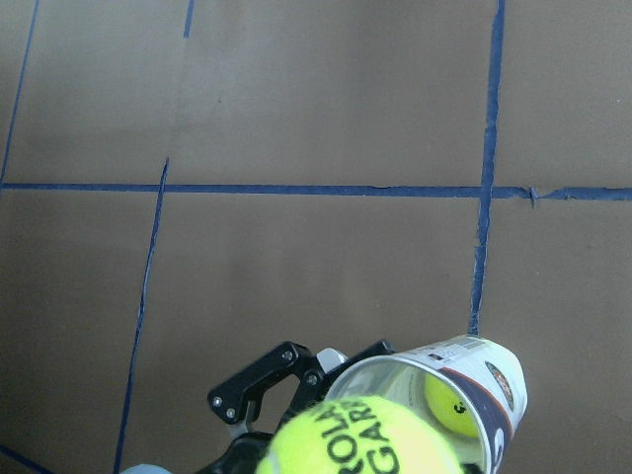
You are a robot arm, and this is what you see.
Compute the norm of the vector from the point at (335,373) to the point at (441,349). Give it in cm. 6.0 cm.
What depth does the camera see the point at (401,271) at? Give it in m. 0.422 m.
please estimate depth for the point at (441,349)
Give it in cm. 24.6 cm.
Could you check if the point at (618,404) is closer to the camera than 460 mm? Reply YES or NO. YES.
